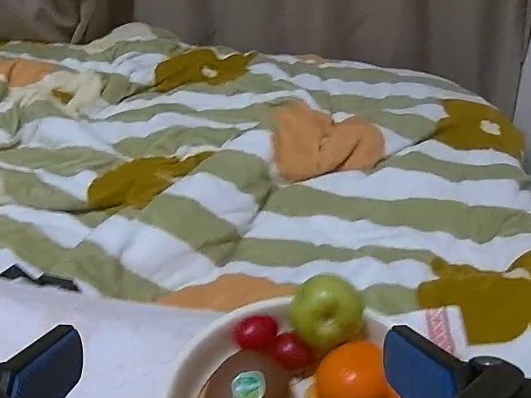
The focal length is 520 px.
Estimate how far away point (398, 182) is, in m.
0.86
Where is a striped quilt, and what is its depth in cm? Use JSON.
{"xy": [116, 164], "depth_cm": 90.5}
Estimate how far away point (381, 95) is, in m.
1.11
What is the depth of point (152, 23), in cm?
142.0
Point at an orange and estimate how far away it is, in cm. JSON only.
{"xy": [350, 375], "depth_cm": 32.9}
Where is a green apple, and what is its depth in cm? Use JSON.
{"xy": [327, 307], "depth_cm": 34.8}
